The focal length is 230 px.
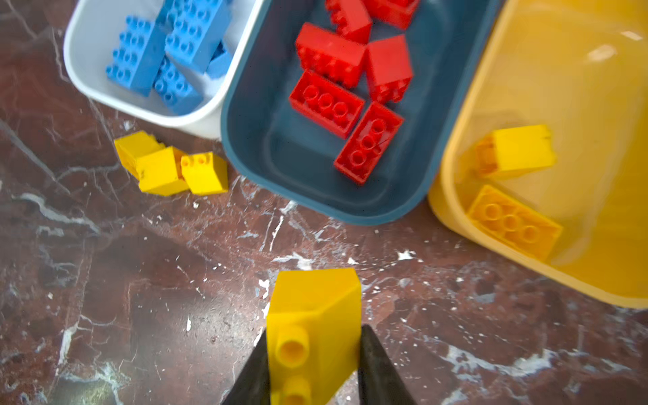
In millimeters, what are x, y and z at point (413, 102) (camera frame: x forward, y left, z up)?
(224, -96, 93)

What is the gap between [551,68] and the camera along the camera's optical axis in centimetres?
21.3

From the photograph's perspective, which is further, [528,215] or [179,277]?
[179,277]

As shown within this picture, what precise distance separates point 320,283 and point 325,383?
0.096 feet

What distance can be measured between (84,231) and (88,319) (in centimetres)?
8.9

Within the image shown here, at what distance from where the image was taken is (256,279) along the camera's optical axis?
0.229 metres

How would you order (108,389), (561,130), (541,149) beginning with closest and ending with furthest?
(541,149)
(561,130)
(108,389)

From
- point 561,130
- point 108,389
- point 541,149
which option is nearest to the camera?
point 541,149

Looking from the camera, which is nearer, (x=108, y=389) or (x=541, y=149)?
(x=541, y=149)

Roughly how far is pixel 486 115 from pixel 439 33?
90 millimetres

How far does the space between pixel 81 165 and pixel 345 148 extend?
0.302m

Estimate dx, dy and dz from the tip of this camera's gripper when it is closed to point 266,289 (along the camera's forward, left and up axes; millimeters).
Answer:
(131, 50, -29)

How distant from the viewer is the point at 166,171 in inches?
8.47

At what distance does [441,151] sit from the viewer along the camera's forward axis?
0.157 m

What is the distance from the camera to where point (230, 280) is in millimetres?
231

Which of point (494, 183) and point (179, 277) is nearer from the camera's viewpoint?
point (494, 183)

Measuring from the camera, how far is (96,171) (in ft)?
0.850

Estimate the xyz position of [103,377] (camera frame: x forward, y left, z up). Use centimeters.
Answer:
(23.6, 22.1, -16.8)

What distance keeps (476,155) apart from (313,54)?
0.575 feet

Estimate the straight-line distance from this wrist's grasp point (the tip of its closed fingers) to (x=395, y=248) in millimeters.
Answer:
144

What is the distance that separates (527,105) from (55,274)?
1.692 ft

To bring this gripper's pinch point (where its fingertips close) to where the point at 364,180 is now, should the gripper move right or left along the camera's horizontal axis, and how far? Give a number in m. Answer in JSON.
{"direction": "right", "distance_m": 0.042}

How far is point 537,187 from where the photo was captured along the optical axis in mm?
207

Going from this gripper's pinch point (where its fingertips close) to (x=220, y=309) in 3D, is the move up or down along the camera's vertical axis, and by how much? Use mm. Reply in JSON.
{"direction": "down", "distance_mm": 48}

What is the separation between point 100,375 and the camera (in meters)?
0.236

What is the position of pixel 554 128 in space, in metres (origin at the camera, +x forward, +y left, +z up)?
(0.210, -0.220, 0.065)

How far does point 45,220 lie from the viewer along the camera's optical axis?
0.854 feet
